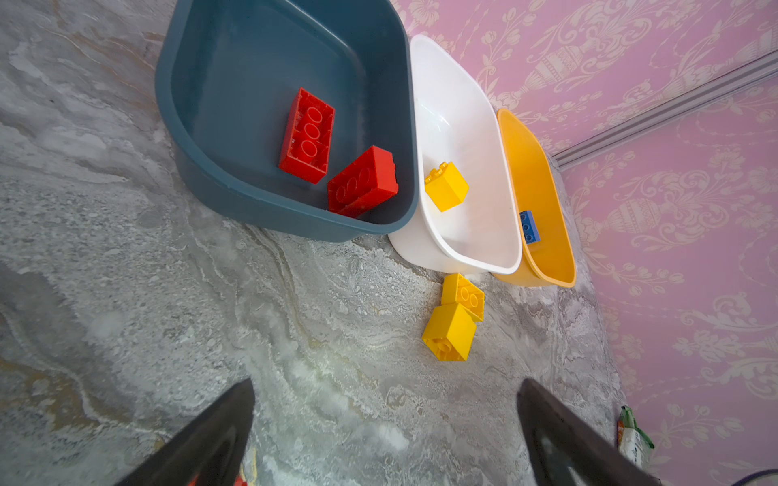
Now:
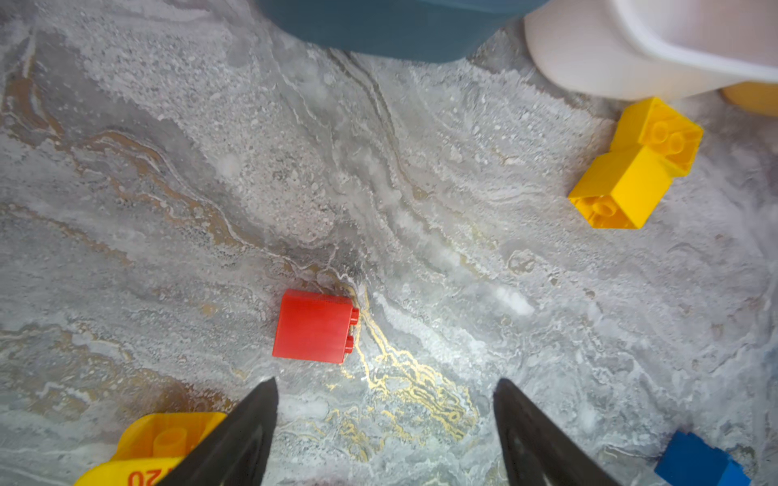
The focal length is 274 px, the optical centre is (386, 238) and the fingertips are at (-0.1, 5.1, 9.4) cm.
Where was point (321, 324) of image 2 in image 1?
out of view
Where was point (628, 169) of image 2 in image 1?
[453, 319]
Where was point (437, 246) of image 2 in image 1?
[329, 392]
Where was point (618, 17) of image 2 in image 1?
[434, 238]
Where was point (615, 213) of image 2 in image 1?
[451, 349]
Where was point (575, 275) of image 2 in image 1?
[433, 402]
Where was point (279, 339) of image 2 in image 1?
out of view
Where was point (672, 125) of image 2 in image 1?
[469, 289]
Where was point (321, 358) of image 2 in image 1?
out of view
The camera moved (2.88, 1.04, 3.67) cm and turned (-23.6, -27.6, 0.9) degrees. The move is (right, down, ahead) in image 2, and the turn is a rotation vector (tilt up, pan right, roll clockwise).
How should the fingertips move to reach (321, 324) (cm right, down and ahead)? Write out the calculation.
Same point in image 1: out of view, so can't triangulate
Depth ≈ 15.0 cm
Right of the camera ≈ -3.6 cm
Down from the camera ≈ 4.4 cm
Offset = (right, down, depth) - fingertips = (-3.6, 4.4, 15.0) - (-0.1, 5.1, 9.4) = (-3.5, -0.7, 5.6) cm
Between the fingers? no
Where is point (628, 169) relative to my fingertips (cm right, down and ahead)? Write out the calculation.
Same point in image 1: (453, 319)
Lens distortion: small, but non-square pixels can throw off triangulation
Depth ≈ 16.6 cm
Right of the camera ≈ 14.8 cm
Down from the camera ≈ -3.9 cm
Offset = (right, down, depth) - fingertips = (14.8, -3.9, 16.6) - (-0.1, 5.1, 9.4) = (14.9, -9.0, 7.2) cm
Between the fingers? no
